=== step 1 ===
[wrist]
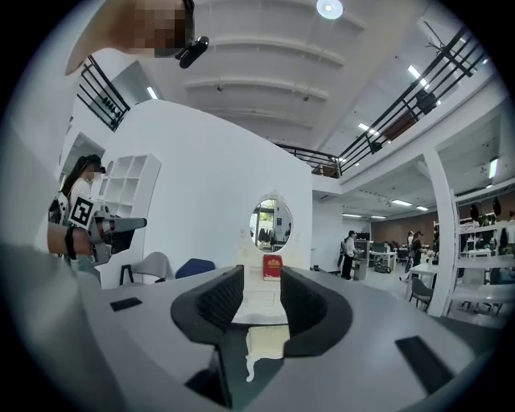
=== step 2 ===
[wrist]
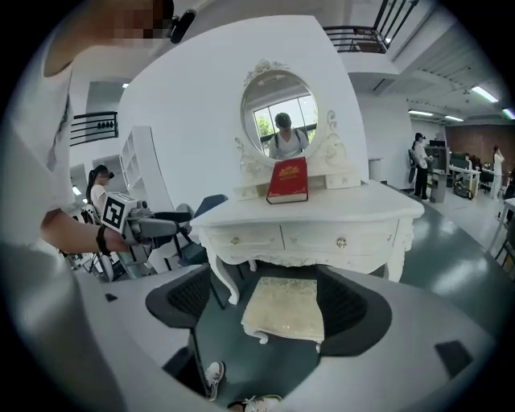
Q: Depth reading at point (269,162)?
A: 2.4 feet
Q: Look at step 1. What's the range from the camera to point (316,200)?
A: 14.8 feet
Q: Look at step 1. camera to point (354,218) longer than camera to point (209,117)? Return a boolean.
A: true
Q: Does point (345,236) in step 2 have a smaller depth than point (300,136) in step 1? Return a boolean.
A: true
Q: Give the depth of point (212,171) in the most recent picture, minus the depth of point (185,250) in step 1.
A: -0.7 feet
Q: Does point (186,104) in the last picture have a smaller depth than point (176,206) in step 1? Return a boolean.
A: true
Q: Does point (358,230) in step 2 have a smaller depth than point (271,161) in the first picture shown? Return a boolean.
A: true
